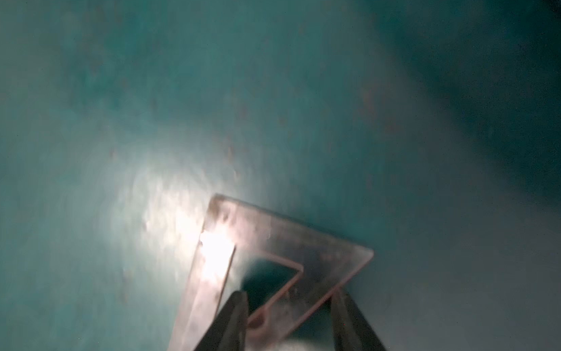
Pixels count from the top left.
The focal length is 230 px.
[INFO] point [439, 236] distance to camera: 10.2 centimetres.
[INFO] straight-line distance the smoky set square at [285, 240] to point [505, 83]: 11.4 centimetres.
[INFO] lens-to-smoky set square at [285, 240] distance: 10.1 centimetres.
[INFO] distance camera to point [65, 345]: 10.8 centimetres.
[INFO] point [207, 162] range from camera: 10.3 centimetres.
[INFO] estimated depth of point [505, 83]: 9.7 centimetres.
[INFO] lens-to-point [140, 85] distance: 10.3 centimetres.
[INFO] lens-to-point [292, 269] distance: 10.1 centimetres.
